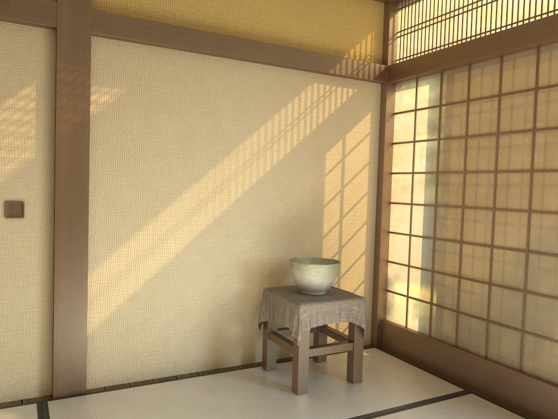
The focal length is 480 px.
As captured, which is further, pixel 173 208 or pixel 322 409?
pixel 173 208

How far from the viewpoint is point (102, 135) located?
120 inches

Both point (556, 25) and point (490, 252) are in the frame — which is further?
point (490, 252)

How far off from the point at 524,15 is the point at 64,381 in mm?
3648

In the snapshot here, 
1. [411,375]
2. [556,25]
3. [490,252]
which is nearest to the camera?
[556,25]

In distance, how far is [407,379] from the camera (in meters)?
3.40

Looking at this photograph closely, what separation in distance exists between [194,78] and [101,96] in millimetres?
631

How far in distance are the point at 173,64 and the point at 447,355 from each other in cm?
281

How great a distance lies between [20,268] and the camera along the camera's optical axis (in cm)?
288

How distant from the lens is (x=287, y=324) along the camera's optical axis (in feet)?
10.4

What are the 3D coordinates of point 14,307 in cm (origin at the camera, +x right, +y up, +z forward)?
(-158, -59, 288)

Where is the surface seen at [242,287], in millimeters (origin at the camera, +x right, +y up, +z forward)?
(-268, -575, 3579)

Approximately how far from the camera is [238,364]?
3.60 meters

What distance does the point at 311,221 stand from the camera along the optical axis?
383cm

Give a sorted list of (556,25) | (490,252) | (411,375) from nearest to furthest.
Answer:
(556,25), (490,252), (411,375)

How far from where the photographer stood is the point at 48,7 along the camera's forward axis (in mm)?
2814

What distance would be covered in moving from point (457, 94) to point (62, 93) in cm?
265

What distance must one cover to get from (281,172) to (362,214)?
33.3 inches

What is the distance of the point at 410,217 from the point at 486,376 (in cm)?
129

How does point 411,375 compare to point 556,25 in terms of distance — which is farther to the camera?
point 411,375

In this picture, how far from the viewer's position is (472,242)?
337 centimetres

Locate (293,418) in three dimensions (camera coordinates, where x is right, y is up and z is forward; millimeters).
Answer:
(83, -1198, 2777)

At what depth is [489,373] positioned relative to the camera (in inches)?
125
